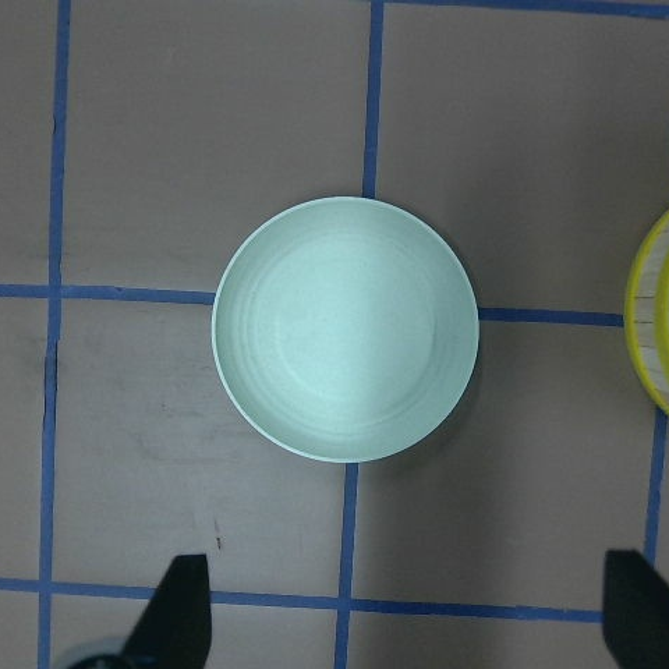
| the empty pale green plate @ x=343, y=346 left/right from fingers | left: 20 millimetres |
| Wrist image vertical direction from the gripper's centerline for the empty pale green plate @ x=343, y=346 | up |
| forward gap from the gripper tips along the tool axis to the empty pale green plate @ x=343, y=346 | 351 millimetres |
